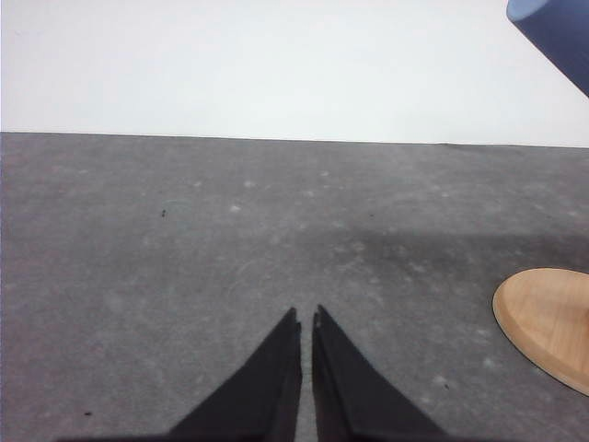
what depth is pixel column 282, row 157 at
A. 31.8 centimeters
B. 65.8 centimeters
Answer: B. 65.8 centimeters
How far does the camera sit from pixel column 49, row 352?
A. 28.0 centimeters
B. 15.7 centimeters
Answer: A. 28.0 centimeters
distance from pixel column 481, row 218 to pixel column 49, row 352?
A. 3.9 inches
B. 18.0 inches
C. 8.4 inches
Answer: B. 18.0 inches
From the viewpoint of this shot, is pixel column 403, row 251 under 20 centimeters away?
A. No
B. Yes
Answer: A. No
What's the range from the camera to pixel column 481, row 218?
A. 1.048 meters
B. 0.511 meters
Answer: B. 0.511 meters
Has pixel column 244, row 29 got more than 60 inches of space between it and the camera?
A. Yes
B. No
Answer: B. No
